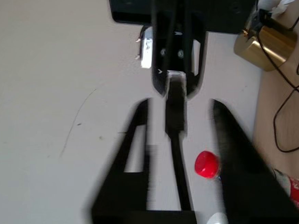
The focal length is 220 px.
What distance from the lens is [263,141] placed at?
1.590 ft

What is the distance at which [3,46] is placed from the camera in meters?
0.43

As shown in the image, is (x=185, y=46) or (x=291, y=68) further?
(x=291, y=68)

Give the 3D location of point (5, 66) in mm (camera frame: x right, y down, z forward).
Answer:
(-262, -84, 422)

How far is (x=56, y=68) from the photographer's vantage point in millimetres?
446

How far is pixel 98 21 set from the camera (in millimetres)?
511

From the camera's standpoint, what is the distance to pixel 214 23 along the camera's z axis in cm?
17.5

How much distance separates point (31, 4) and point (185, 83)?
48.7cm

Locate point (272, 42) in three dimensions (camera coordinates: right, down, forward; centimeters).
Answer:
(29.3, -16.6, 51.2)

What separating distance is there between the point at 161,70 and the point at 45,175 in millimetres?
326

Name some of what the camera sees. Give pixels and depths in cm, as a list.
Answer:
- plug (175, 113): 11.1 cm

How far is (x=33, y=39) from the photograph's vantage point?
0.45 meters

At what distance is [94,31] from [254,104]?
0.42 meters

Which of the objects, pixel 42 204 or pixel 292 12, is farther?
pixel 292 12

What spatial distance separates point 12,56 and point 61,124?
0.530ft

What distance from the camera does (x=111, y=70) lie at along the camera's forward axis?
1.565ft

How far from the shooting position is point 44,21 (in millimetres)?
475

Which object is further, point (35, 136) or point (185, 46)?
point (35, 136)
